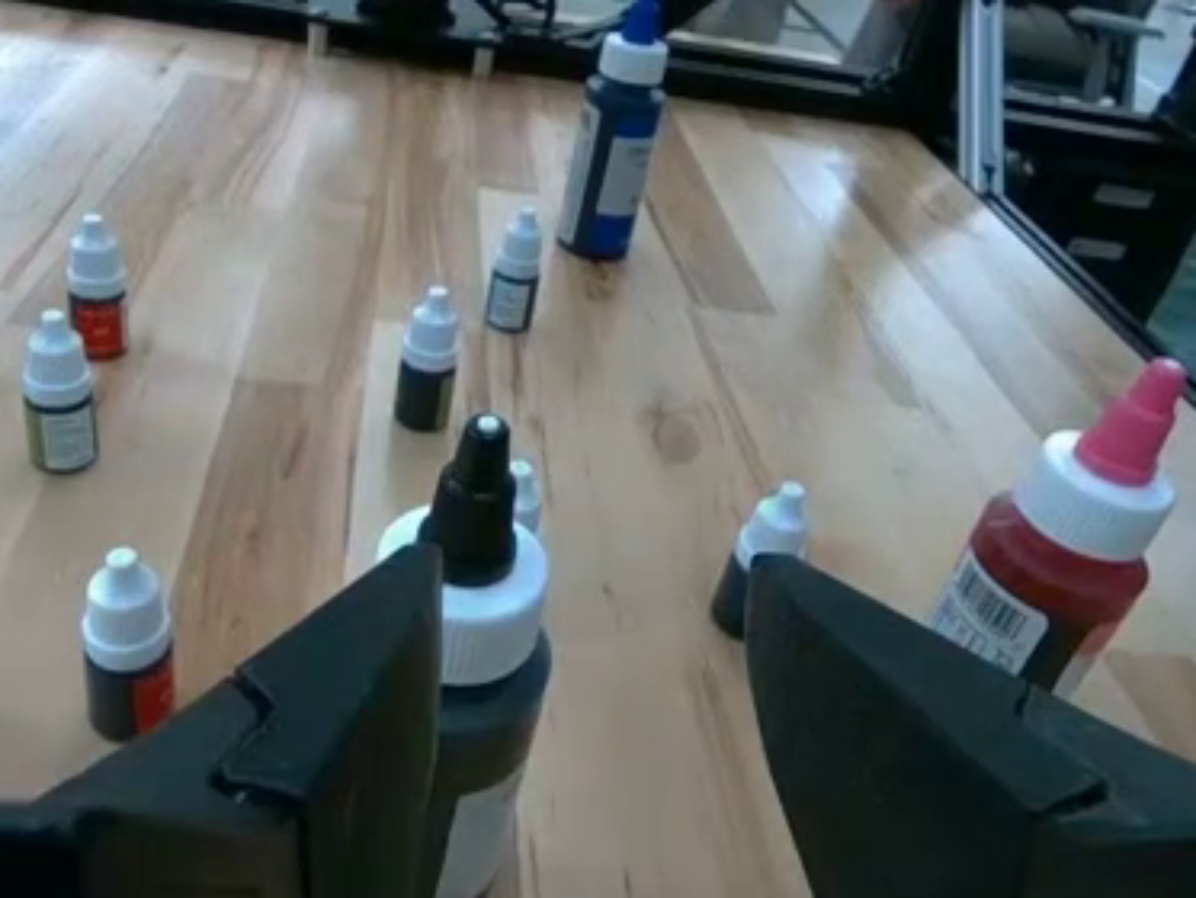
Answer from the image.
Input: Depth of the white cap at (123, 623) from the viewer? [m] No need to be exact.
Output: Approximately 0.21 m
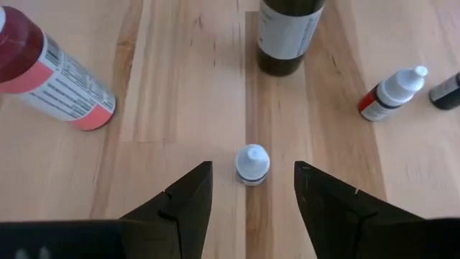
Input: Depth of the dark bottle at (288, 16) from the viewer? [m] No need to be exact.
Output: Approximately 0.12 m
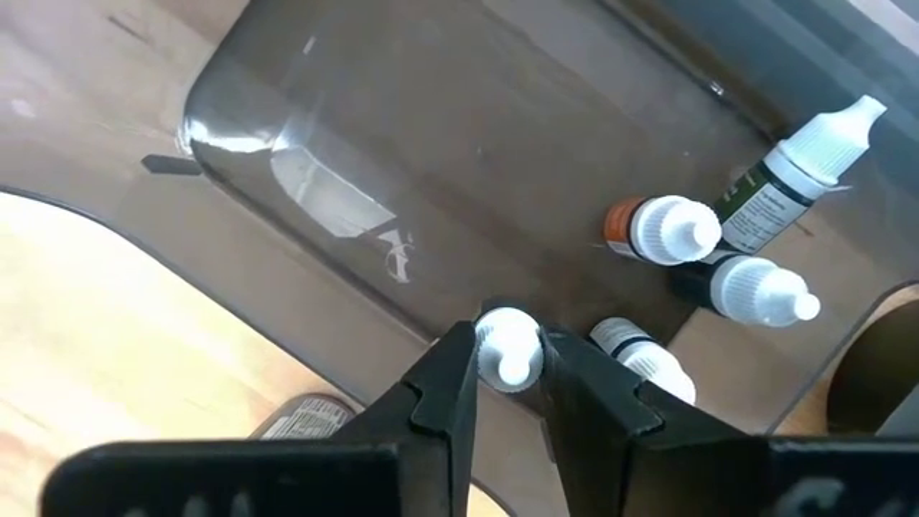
Input: Depth of the tiny bottle at (662, 230) from the viewer? [m] No need to be exact.
Output: Approximately 0.11 m
